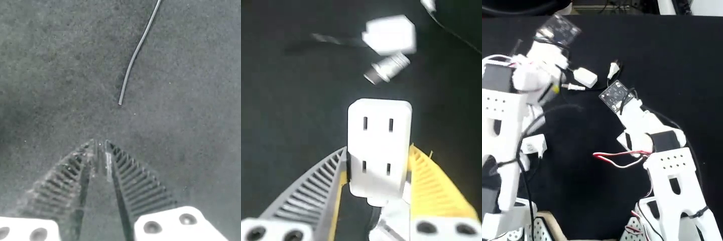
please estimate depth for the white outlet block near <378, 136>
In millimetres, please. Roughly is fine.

122

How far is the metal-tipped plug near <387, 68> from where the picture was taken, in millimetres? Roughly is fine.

292

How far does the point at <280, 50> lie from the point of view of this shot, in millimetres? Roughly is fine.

338

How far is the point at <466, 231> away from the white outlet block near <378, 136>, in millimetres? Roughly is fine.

61

